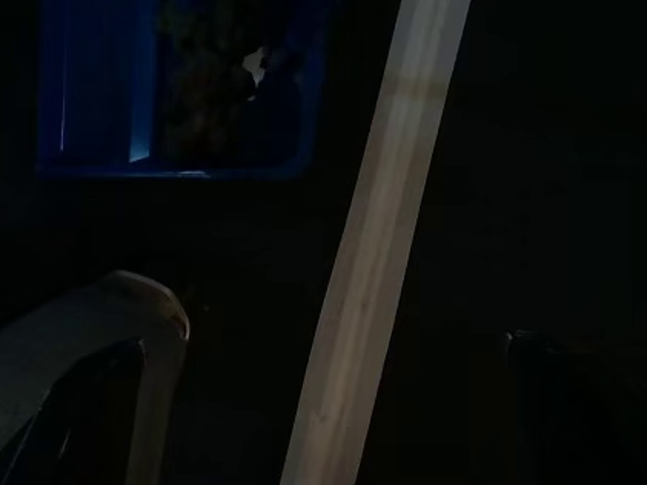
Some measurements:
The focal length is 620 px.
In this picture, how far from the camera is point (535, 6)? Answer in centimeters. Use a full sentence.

Point (535, 6) is at a depth of 65.1 centimeters.

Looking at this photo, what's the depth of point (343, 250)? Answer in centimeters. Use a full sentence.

Along the camera's viewing axis, point (343, 250) is 60.8 centimeters out.

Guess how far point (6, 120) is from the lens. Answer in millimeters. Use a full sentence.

The distance from the camera to point (6, 120) is 544 millimeters.

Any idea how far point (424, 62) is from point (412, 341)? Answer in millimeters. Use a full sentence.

The 3D distance between point (424, 62) and point (412, 341) comes to 279 millimeters.

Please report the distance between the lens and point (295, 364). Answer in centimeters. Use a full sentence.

From where the picture was taken, point (295, 364) is about 60.7 centimeters away.

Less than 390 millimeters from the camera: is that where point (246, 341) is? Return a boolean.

false

